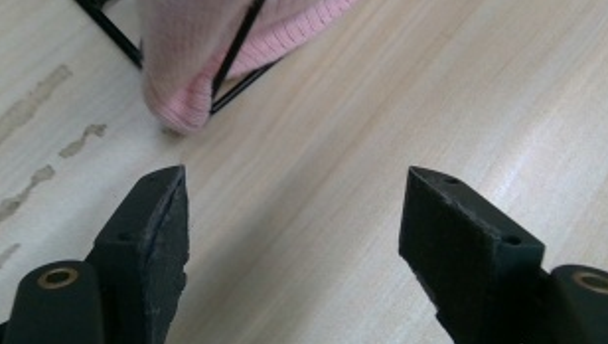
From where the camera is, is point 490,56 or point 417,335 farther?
point 490,56

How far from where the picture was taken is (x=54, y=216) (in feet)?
0.457

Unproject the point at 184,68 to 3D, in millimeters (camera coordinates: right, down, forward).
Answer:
(-33, -28, 114)

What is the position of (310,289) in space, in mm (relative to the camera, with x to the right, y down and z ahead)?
(2, 41, 151)

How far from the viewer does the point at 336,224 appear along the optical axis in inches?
6.26

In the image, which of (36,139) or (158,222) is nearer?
(158,222)

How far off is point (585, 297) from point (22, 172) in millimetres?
159

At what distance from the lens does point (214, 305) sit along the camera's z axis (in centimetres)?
14.3

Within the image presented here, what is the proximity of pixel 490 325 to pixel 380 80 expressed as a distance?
0.119 m

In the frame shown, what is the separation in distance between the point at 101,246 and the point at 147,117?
0.316ft

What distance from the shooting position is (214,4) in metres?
0.092

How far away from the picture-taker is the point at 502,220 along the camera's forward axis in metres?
0.080

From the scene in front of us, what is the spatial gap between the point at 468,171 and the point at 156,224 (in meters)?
0.134

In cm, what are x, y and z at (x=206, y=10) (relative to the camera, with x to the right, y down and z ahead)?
(-2.2, -3.6, 9.3)

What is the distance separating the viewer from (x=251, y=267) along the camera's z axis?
149mm

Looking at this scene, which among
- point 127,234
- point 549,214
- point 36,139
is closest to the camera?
point 127,234

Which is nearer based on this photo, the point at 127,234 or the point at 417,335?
the point at 127,234

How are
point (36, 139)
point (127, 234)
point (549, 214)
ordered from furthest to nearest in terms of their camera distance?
point (549, 214) > point (36, 139) > point (127, 234)

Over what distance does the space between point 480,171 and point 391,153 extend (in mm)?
36

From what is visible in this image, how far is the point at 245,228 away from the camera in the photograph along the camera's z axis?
0.152 m

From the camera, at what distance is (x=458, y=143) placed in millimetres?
177

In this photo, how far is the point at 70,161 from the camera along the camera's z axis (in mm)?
145
